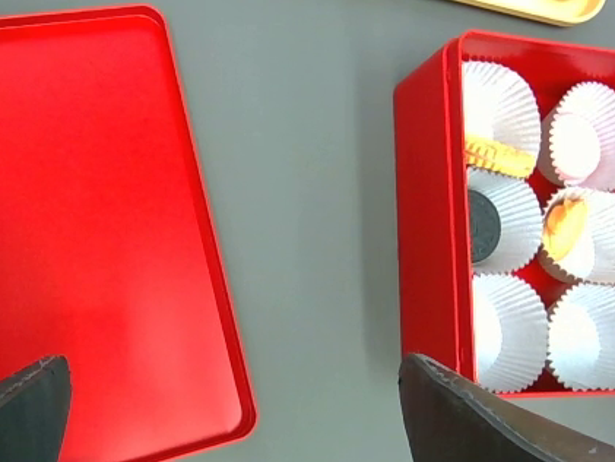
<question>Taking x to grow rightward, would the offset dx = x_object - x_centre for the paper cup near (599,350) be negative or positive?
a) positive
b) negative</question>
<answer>a)</answer>
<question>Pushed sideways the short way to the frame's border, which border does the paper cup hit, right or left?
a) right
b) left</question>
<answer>a)</answer>
